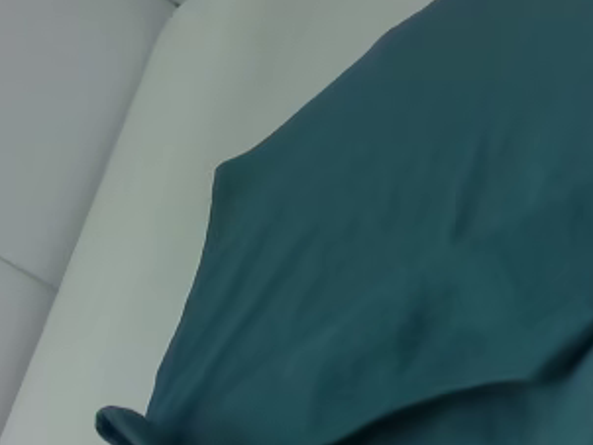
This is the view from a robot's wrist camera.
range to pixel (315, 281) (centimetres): 63.4
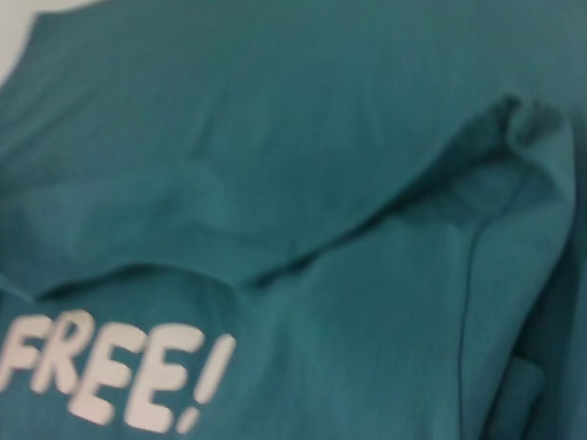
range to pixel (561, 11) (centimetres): 32.8
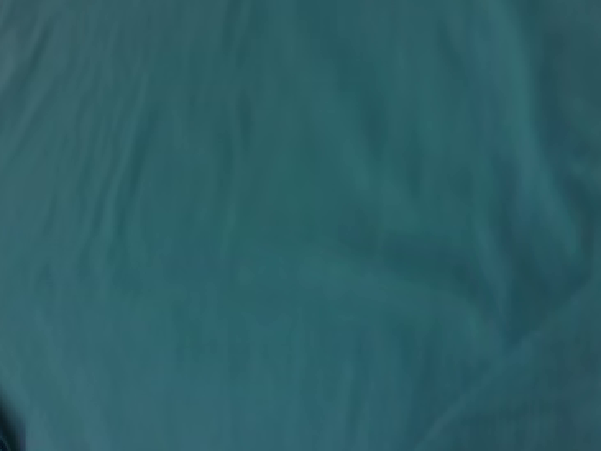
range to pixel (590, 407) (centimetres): 28.0
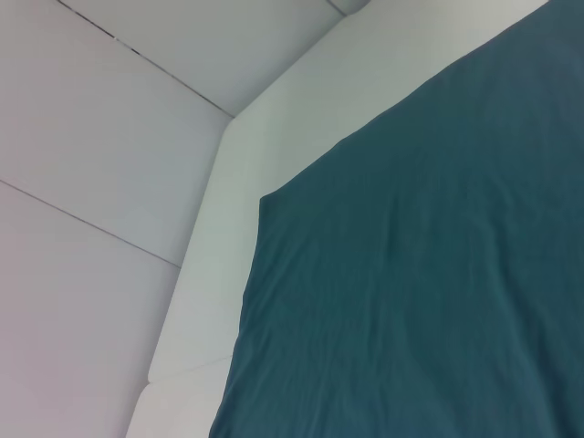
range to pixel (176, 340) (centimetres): 90.2
